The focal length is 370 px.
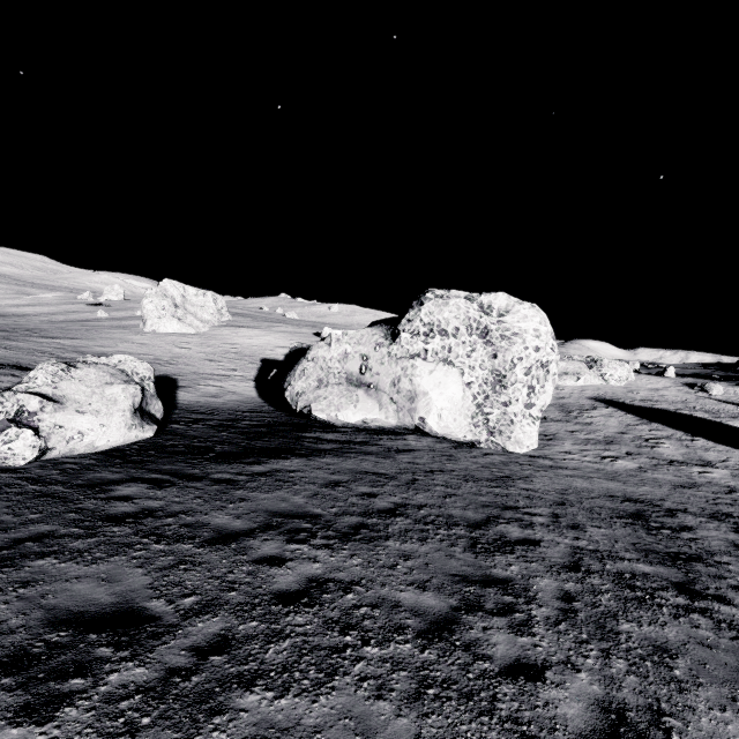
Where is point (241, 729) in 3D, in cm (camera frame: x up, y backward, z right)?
(-347, -357, -123)

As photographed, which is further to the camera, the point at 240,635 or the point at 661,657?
the point at 661,657

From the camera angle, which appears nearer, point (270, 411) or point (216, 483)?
point (216, 483)

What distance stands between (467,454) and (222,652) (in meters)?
13.2

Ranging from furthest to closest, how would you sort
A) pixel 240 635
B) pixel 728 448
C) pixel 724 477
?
pixel 728 448 → pixel 724 477 → pixel 240 635

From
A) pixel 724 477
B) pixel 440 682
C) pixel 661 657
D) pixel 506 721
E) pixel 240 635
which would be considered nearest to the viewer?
pixel 506 721

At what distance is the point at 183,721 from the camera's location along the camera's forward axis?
3562mm

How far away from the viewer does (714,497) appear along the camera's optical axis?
13844 millimetres

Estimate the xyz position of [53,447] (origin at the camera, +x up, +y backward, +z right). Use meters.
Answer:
(-2.02, -9.56, -8.17)

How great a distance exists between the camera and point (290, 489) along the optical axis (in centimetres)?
1002

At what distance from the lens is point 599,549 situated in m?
8.66

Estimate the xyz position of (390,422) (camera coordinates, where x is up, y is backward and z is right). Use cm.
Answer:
(-247, -1736, 100)

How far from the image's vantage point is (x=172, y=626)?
15.4 feet

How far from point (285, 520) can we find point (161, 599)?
3.12 m

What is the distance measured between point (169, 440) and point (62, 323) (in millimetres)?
58482

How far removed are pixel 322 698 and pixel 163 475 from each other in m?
7.73

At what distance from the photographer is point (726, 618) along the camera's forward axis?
6.60 meters

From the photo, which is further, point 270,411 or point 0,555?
point 270,411

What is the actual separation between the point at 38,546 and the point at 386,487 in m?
7.72

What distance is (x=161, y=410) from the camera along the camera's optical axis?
14.7 meters

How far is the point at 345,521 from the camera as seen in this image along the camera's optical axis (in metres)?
8.43

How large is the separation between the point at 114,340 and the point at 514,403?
4412 centimetres

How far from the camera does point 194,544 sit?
21.9ft
